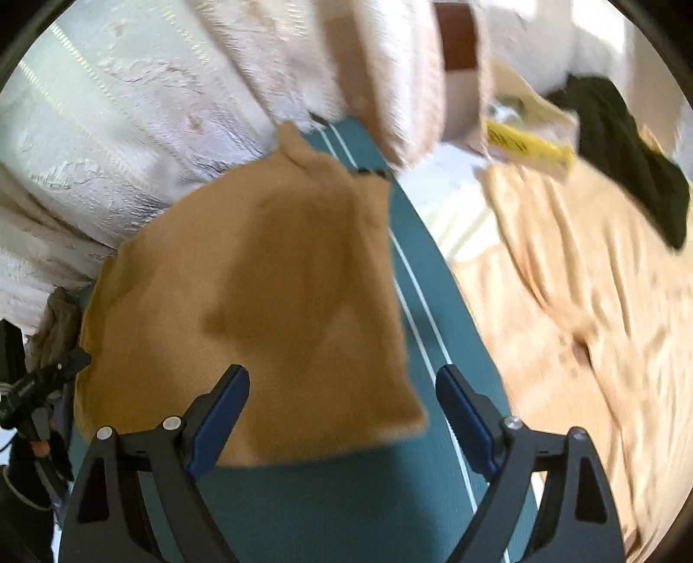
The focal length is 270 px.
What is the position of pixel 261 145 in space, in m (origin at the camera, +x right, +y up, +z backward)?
(-0.108, 0.193, -0.304)

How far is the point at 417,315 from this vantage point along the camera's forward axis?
0.576ft

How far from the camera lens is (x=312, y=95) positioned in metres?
0.25

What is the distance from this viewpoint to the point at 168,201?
1.057ft

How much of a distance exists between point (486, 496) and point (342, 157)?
0.29 m

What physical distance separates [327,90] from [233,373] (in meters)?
0.31

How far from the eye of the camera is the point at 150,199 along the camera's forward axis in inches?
11.94

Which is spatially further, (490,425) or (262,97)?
(262,97)

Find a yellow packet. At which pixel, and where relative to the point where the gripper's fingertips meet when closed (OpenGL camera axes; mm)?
[529,142], offset (213, 207, -82)

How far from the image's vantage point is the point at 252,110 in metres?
0.25

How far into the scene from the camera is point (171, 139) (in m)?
0.24

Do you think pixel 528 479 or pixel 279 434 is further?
pixel 279 434

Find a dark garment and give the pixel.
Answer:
(629, 148)

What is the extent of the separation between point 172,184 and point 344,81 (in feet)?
0.88

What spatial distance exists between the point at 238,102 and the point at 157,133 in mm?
111

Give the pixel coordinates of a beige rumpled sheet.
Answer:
(584, 303)

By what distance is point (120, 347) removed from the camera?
198 millimetres

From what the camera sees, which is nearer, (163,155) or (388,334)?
(388,334)

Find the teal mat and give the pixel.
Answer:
(346, 506)

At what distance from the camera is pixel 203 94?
0.694 feet

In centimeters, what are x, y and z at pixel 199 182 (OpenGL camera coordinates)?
(-20.7, 15.8, -32.1)
